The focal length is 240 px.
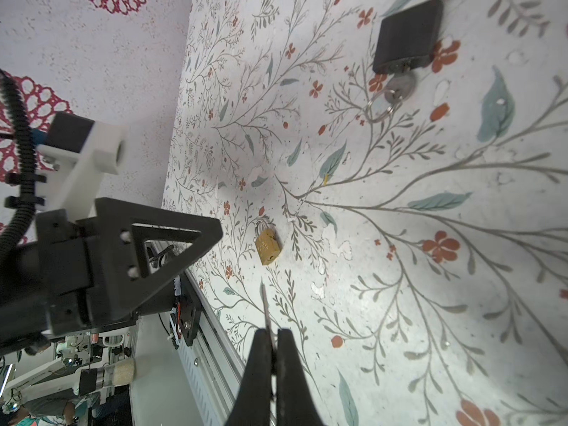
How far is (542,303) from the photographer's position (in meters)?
0.10

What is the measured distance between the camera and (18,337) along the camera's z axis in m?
0.14

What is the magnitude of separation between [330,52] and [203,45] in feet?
1.14

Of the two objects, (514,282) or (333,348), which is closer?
(514,282)

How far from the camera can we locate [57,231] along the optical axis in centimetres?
13.6

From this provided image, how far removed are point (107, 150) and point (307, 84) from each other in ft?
0.56

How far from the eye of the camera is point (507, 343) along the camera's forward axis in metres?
0.10

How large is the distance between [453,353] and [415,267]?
0.130 ft

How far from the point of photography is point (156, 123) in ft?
1.98

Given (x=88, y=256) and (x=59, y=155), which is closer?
(x=88, y=256)

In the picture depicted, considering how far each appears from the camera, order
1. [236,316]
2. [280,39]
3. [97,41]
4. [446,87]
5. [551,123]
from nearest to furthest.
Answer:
[551,123] < [446,87] < [280,39] < [236,316] < [97,41]

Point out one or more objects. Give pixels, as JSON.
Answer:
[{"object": "thin key", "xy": [265, 306]}]

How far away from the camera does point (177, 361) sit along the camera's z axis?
1.371 ft

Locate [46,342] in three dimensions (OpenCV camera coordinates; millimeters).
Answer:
(-151, 77, 147)

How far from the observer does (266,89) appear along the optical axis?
259mm

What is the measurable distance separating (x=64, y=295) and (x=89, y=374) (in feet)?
2.49

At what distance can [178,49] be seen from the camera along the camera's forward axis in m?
0.59

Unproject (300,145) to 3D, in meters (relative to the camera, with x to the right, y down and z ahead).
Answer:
(0.014, -0.057, 0.212)
